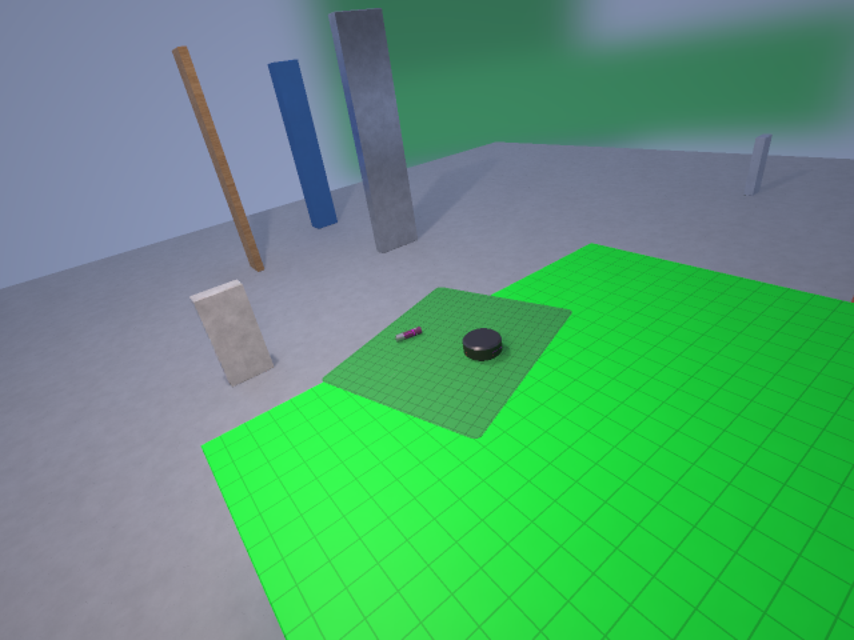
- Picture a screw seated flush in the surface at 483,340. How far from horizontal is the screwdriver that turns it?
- 89 degrees
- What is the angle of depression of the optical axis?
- 30 degrees
